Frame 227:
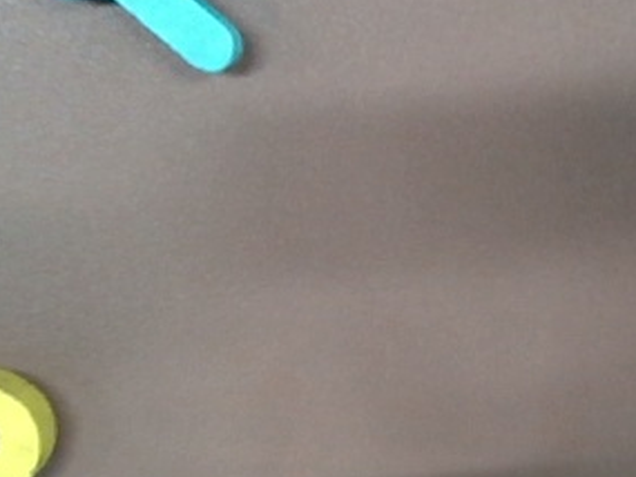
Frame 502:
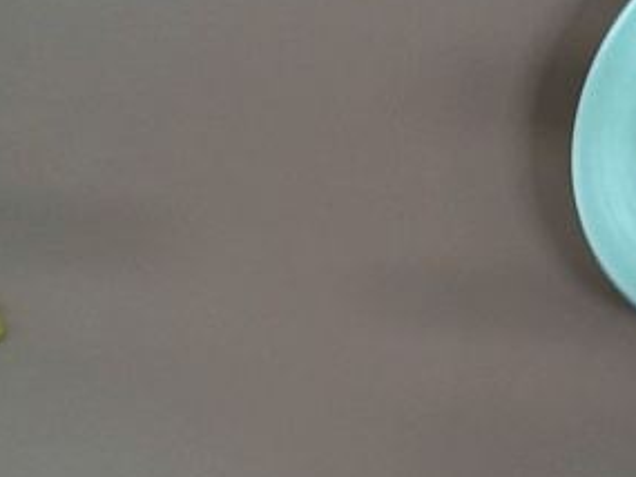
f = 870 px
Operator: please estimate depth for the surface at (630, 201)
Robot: Roughly 37.8 centimeters
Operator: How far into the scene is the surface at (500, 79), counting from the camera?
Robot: Roughly 37.1 centimeters
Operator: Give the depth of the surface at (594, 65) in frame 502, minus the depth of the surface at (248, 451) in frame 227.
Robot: 16.9 centimeters
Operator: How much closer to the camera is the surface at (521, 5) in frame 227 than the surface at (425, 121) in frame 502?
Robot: 23.8 centimeters
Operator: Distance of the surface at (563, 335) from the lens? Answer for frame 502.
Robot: Roughly 41.6 centimeters
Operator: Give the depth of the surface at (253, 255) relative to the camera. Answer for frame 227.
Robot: Roughly 16.0 centimeters
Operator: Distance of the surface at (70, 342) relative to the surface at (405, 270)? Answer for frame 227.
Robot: Roughly 6.3 centimeters
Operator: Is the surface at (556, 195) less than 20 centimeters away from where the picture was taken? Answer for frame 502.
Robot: No
